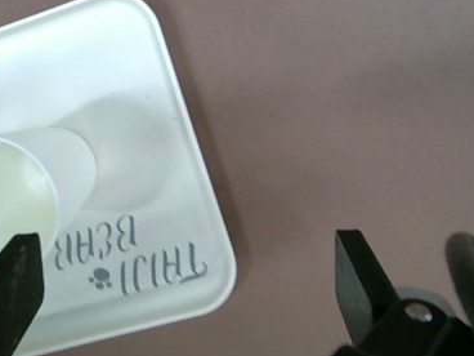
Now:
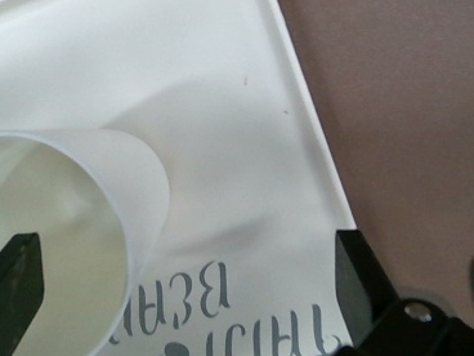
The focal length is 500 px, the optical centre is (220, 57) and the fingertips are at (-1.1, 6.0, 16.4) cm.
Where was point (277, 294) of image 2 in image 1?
[166, 236]
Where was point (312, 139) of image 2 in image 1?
[189, 139]
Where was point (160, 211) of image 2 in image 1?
[89, 181]
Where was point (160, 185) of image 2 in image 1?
[89, 164]
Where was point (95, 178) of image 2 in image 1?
[46, 167]
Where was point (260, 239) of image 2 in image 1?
[156, 200]
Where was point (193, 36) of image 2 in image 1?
[112, 66]
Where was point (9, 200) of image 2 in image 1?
out of view
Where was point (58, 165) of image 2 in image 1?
[21, 154]
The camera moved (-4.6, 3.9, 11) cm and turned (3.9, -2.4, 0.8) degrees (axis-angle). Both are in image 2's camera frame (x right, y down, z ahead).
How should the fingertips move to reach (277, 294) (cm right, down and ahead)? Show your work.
Match in image 1: (166, 236)
Lens distortion: small
With the camera's turn undone = (166, 236) rotated by (-3.9, 2.4, -0.8) degrees = (189, 275)
Parallax in x = 189 - 277 = -88 px
Pixels from centre = 189 - 220 = -31 px
Depth = (focal length * move right - pixels from centre * move ahead) / parallax = (500 * (-4.6) - (-31) * 11) / (-88) = (-2300 - (-341)) / (-88) = -1959 / (-88) = 22.3 cm
Right of the camera = (x - centre x) * depth / focal length = (277 - 220) * 22.3 / 500 = 2.5 cm
Down from the camera = (y - centre y) * depth / focal length = (294 - 57) * 22.3 / 500 = 10.6 cm
From the fingertips = (right, down, depth) - fingertips = (2.5, 10.6, 22.3) - (-1.1, 6.0, 16.4) = (3.6, 4.6, 5.9) cm
Between the fingers? no
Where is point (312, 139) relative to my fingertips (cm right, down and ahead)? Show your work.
Match in image 1: (189, 139)
Lens distortion: small
With the camera's turn undone = (189, 139) rotated by (-3.9, 2.4, -0.8) degrees = (211, 175)
Parallax in x = 211 - 312 = -101 px
Pixels from centre = 211 - 220 = -9 px
Depth = (focal length * move right - pixels from centre * move ahead) / parallax = (500 * (-4.6) - (-9) * 11) / (-101) = (-2300 - (-99)) / (-101) = -2201 / (-101) = 21.8 cm
Right of the camera = (x - centre x) * depth / focal length = (312 - 220) * 21.8 / 500 = 4.0 cm
Down from the camera = (y - centre y) * depth / focal length = (139 - 57) * 21.8 / 500 = 3.6 cm
From the fingertips = (right, down, depth) - fingertips = (4.0, 3.6, 21.8) - (-1.1, 6.0, 16.4) = (5.1, -2.4, 5.4) cm
Between the fingers? no
